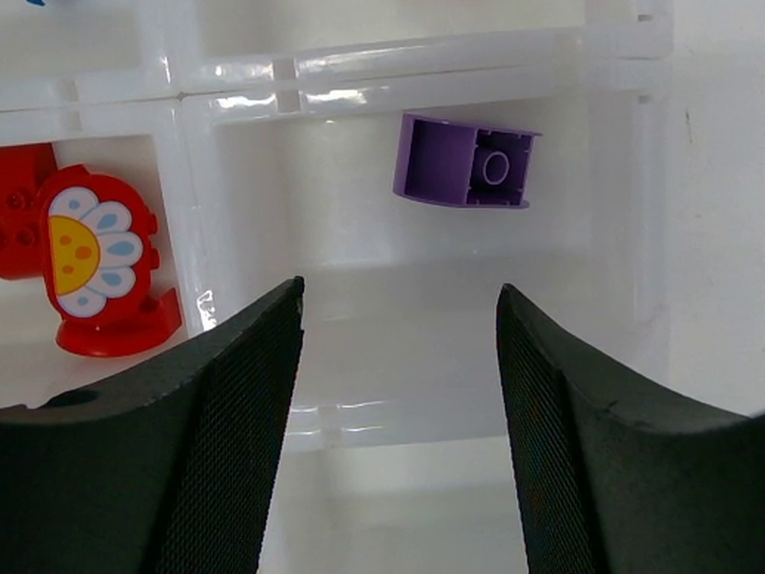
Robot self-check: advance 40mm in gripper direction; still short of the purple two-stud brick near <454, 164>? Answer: Yep
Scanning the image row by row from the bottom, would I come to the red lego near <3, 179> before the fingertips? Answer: Nope.
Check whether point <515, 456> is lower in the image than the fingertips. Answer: Yep.
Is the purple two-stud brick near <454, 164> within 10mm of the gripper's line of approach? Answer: Nope
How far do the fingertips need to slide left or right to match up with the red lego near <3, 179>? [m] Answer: Roughly 0.172m to the left.
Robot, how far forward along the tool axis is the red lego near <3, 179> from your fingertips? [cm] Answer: The red lego near <3, 179> is 8.5cm ahead.
